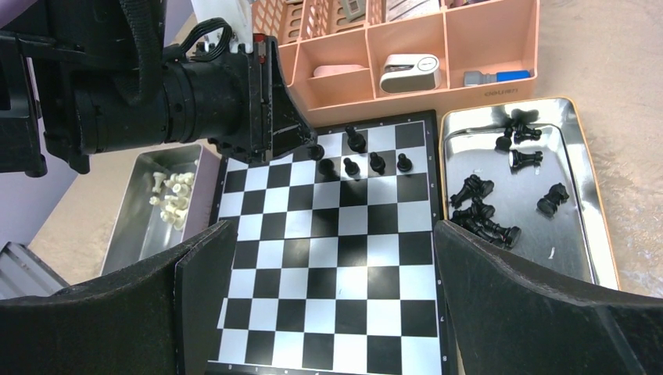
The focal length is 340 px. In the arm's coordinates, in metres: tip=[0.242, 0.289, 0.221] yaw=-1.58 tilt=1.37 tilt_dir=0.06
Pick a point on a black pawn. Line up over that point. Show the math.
Black pawn: at (403, 166)
Going straight down, the gripper lands at: (407, 297)
Error right in the image ≈ 0.010 m
Error up in the image ≈ 0.132 m
Image right, in the arm's axes = (cos(yaw), sin(yaw)) = (cos(-1.58), sin(-1.58)) = (-0.009, -1.000)
Image up, in the arm's axes = (-sin(yaw), cos(yaw)) = (1.000, -0.009)
Move = error right × image right + error up × image up = 0.010 × (-0.009, -1.000) + 0.132 × (1.000, -0.009) = (0.132, -0.011) m
New position = tip + move = (0.242, 0.289) + (0.132, -0.011) = (0.374, 0.278) m
Length of the move = √(0.132² + (-0.011)²) = 0.132 m
Lined up before moving (within 0.02 m)? 0.132 ≥ 0.02, so no
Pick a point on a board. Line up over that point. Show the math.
Board: at (335, 308)
Going straight down, the gripper lands at: (407, 297)
Error right in the image ≈ -0.071 m
Error up in the image ≈ -0.007 m
Image right, in the arm's axes = (cos(yaw), sin(yaw)) = (cos(-1.58), sin(-1.58)) = (-0.009, -1.000)
Image up, in the arm's axes = (-sin(yaw), cos(yaw)) = (1.000, -0.009)
Move = error right × image right + error up × image up = -0.071 × (-0.009, -1.000) + (-0.007) × (1.000, -0.009) = (-0.006, 0.071) m
New position = tip + move = (0.242, 0.289) + (-0.006, 0.071) = (0.236, 0.360) m
Length of the move = √((-0.006)² + 0.071²) = 0.071 m
Lined up before moving (within 0.02 m)? 0.071 ≥ 0.02, so no
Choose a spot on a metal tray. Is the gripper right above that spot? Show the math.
Metal tray: at (571, 233)
Going straight down, the gripper lands at: (407, 297)
Error right in the image ≈ 0.149 m
Error up in the image ≈ 0.047 m
Image right, in the arm's axes = (cos(yaw), sin(yaw)) = (cos(-1.58), sin(-1.58)) = (-0.009, -1.000)
Image up, in the arm's axes = (-sin(yaw), cos(yaw)) = (1.000, -0.009)
Move = error right × image right + error up × image up = 0.149 × (-0.009, -1.000) + 0.047 × (1.000, -0.009) = (0.046, -0.149) m
New position = tip + move = (0.242, 0.289) + (0.046, -0.149) = (0.288, 0.140) m
Length of the move = √(0.046² + (-0.149)²) = 0.156 m
Lined up (within 0.02 m)? 0.156 ≥ 0.02, so no
